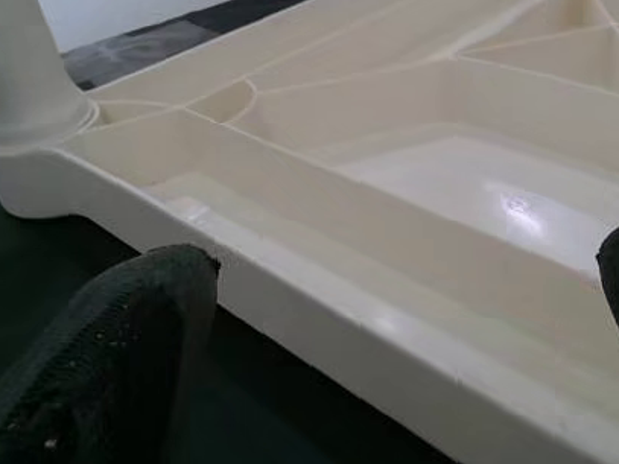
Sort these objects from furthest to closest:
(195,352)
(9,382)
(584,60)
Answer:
(584,60)
(195,352)
(9,382)

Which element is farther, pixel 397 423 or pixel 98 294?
pixel 397 423

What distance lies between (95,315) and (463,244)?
4.16 inches

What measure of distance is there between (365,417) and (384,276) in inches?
1.59

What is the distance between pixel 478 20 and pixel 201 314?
34.1 cm

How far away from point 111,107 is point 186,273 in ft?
0.644

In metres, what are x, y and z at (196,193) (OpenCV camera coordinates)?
(-0.041, -0.014, 0.230)

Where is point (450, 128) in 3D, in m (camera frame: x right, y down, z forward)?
(0.061, -0.044, 0.257)

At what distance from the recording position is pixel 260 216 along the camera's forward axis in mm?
214

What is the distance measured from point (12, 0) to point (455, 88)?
7.20 inches

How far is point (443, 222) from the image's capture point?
0.160 m

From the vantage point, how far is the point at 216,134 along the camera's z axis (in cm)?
22.3

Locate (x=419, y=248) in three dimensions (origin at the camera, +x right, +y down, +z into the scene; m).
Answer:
(0.031, 0.005, 0.170)

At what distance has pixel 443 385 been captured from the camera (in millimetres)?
128

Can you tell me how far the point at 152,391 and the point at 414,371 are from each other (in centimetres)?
7.0

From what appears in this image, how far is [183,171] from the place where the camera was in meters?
0.248

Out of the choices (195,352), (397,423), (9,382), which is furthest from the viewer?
(397,423)

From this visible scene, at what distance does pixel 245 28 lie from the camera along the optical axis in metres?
0.288

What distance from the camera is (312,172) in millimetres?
192

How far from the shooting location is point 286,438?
0.531 ft

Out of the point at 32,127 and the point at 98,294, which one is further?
the point at 32,127

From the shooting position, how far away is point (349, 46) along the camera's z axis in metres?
0.316
